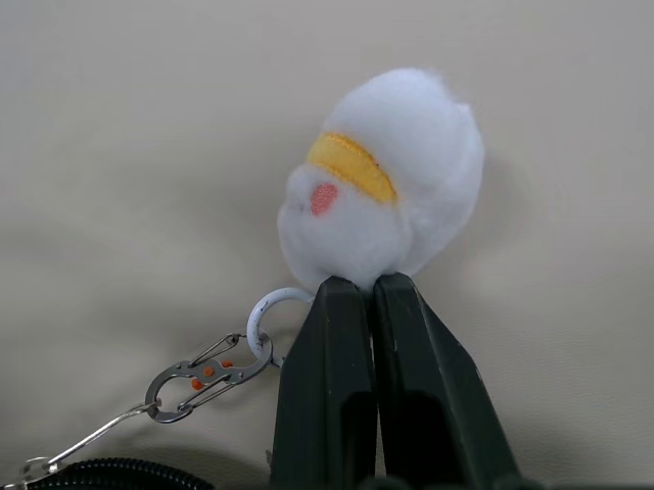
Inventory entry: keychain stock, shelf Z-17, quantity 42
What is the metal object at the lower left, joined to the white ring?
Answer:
A small carabiner clip
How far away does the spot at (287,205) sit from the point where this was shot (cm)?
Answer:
9.7 centimeters
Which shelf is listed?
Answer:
Z-17
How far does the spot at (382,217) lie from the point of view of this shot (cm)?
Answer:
8.5 centimeters
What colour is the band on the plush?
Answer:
Yellow
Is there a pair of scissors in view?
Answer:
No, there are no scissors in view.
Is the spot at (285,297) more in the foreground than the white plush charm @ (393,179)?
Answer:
no
